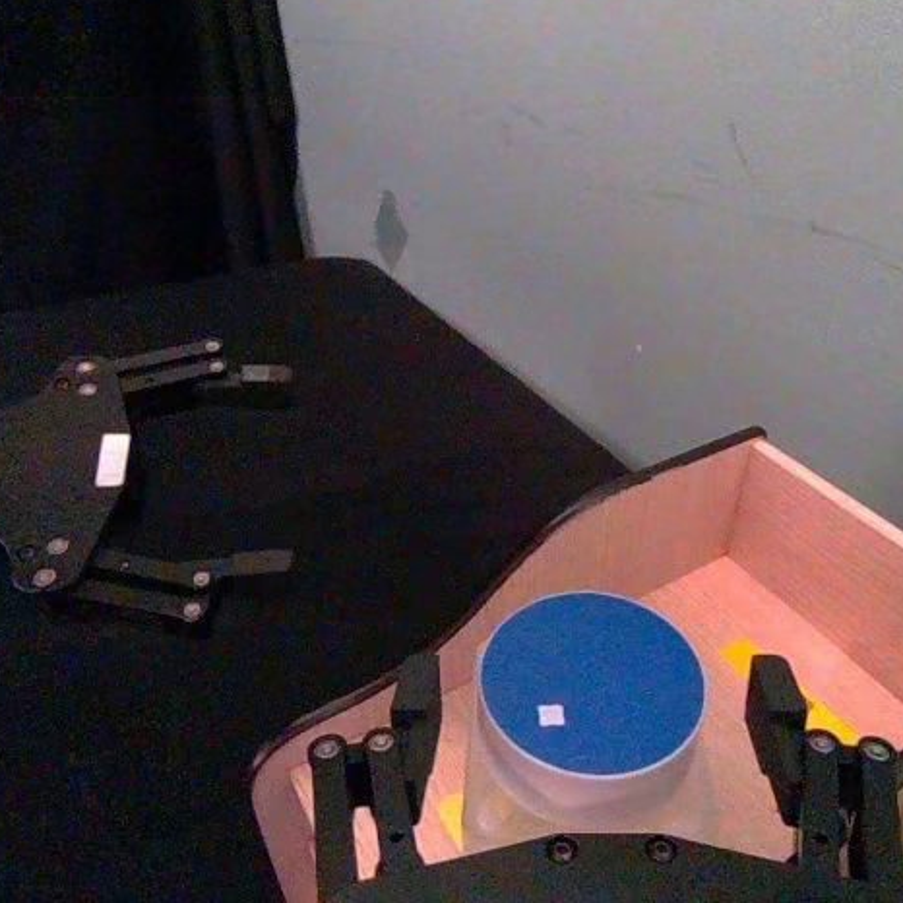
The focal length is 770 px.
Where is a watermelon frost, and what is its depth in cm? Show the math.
Pixel: (590, 706)
Edges: (478, 722), (704, 711)
Span in pixels = √((704 - 478)² + (722 - 711)²) = 226 px
Real span ≈ 4.8 cm
Depth = focal length · real span / span in pixels = 770 · 4.8 / 226 = 16.4 cm
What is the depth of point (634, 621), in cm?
17.8
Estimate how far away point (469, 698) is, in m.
0.237
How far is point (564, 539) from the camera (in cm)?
23.4
